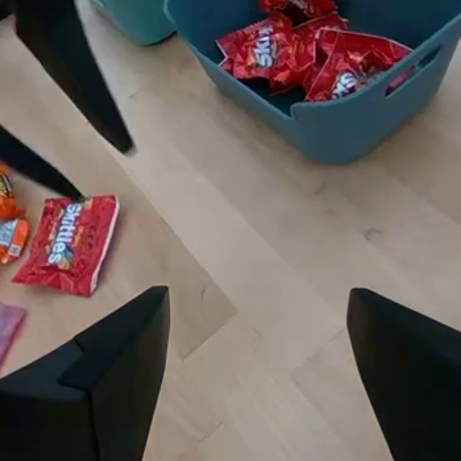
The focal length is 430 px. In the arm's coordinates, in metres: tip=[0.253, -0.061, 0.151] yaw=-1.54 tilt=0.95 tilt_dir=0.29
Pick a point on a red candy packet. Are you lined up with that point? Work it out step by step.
Red candy packet: pixel (70, 243)
Where the gripper would land if it went straight down: (334, 399)
Offset right in the picture ~ -0.186 m
Offset up in the picture ~ 0.122 m
Picture right, in the arm's axes = (cos(yaw), sin(yaw)) = (cos(-1.54), sin(-1.54)) = (0.031, -1.000)
Picture up, in the arm's axes = (-sin(yaw), cos(yaw)) = (1.000, 0.031)
Move = offset right * picture right + offset up * picture up = -0.186 * (0.031, -1.000) + 0.122 * (1.000, 0.031) = (0.116, 0.190) m
New position = tip + move = (0.253, -0.061) + (0.116, 0.190) = (0.369, 0.129) m
Distance to move = sqrt(0.116**2 + 0.190**2) = 0.223 m
Lined up (within 0.02 m)? 0.223 >= 0.02, so no
